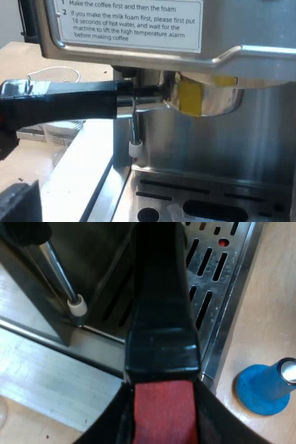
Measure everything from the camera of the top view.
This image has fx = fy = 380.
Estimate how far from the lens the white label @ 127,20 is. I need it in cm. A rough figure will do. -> 18
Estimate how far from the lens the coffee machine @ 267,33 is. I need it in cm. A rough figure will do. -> 17
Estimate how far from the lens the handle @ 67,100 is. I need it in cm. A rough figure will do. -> 25
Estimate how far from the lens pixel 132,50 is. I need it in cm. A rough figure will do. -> 19
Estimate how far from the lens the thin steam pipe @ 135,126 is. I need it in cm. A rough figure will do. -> 34
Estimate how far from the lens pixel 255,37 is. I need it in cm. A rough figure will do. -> 17
